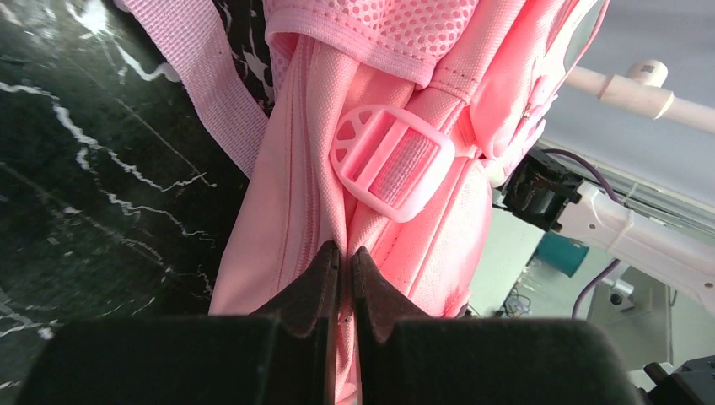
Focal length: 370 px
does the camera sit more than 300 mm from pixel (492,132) no
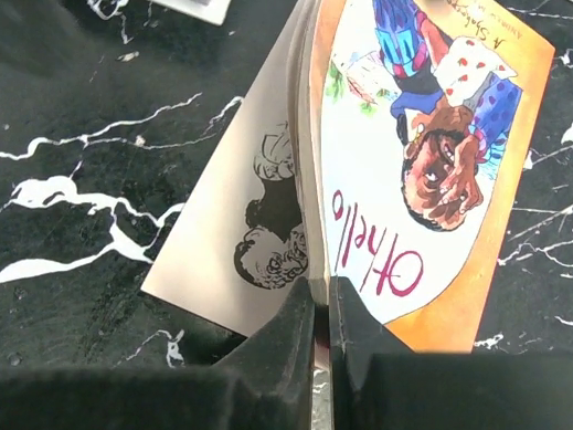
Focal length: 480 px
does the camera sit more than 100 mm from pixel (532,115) yes
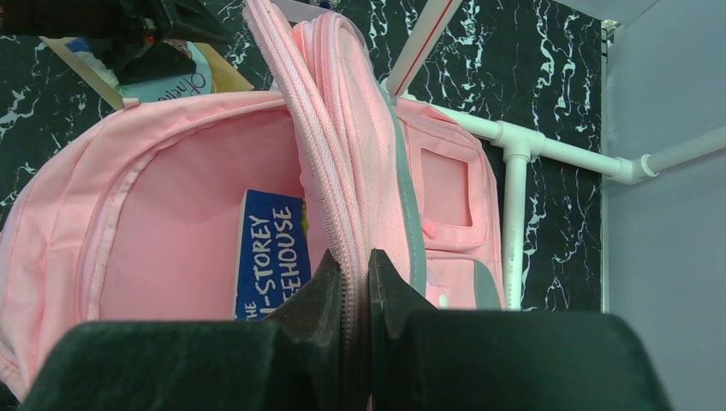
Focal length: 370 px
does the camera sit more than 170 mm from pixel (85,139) yes
